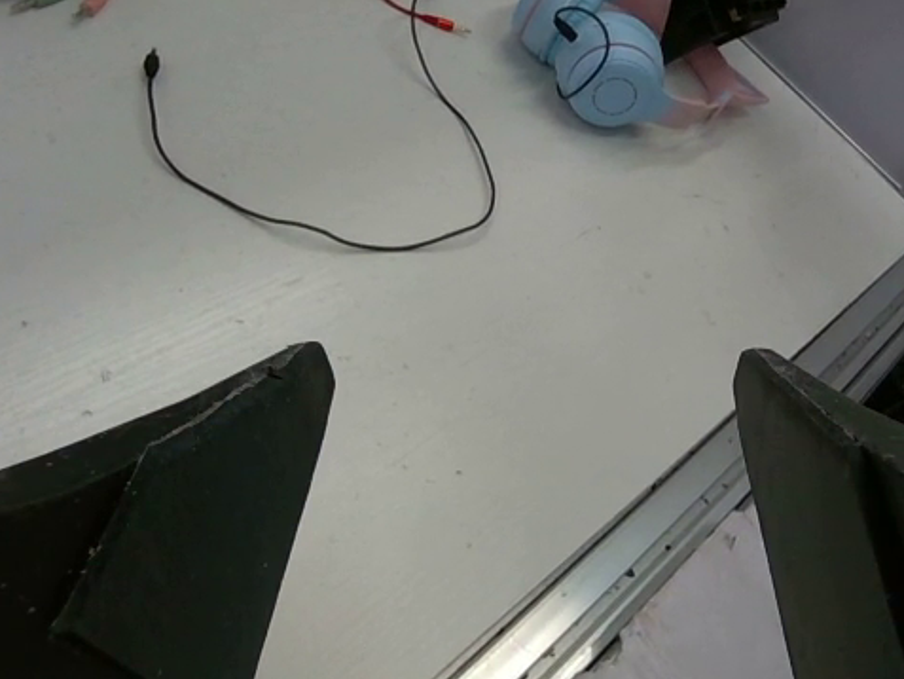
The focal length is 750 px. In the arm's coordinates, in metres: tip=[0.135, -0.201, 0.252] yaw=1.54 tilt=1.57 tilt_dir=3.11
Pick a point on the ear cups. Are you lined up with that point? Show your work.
Ear cups: at (599, 74)
Where the gripper would land if it went straight down: (328, 639)
Gap right in the image ≈ 0.108 m
Gap up in the image ≈ 0.373 m
Image right, in the arm's axes = (cos(yaw), sin(yaw)) = (cos(1.54), sin(1.54)) = (0.031, 1.000)
Image up, in the arm's axes = (-sin(yaw), cos(yaw)) = (-1.000, 0.031)
Move = gap right * image right + gap up * image up = 0.108 * (0.031, 1.000) + 0.373 * (-1.000, 0.031) = (-0.370, 0.120) m
Goal = tip + move = (0.135, -0.201) + (-0.370, 0.120) = (-0.235, -0.081) m
Distance to move = sqrt((-0.370)^2 + 0.120^2) = 0.389 m
Lined up (within 0.02 m)? 0.389 >= 0.02, so no
